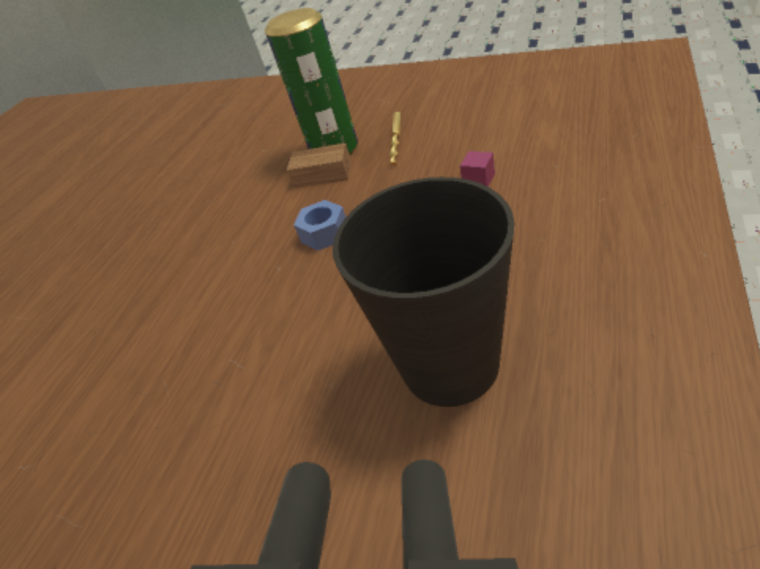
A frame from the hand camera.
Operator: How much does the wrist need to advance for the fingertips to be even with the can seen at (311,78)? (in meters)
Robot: about 0.377 meters
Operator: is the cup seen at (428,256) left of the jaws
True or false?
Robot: false
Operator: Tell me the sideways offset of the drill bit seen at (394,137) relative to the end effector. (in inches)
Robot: 0.4 inches right
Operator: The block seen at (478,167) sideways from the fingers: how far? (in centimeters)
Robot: 8.2 centimeters right
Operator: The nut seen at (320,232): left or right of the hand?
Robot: left
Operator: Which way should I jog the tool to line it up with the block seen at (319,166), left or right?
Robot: left
